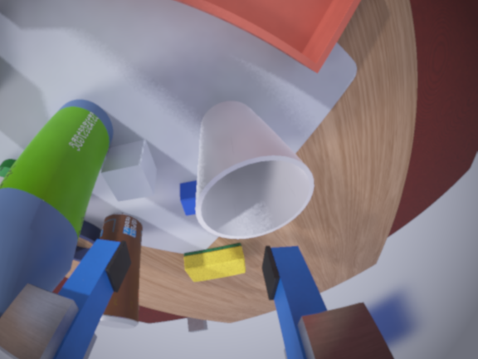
In the gripper's forward direction, the gap from the tips to the sponge at pixel column 215, row 263 measures 7 inches.
In the gripper's forward direction, the gap from the tips to pixel column 174, row 153 measures 5 inches.
In the gripper's forward direction, the gap from the tips to the cup at pixel column 250, row 186 measures 3 inches.
In the gripper's forward direction, the gap from the tips to the can at pixel column 129, row 291 measures 2 inches.
In the gripper's forward direction, the gap from the tips to the cube at pixel column 188, row 197 measures 5 inches.
In the gripper's forward direction, the gap from the tips to the block at pixel column 130, row 171 measures 3 inches.
Compared with the fingertips, the bottle at pixel column 40, row 209 sits off to the side by 3 inches to the left.
Among pixel column 390, row 52 and pixel column 292, row 216, the end effector's fingertips are closer to pixel column 292, row 216.
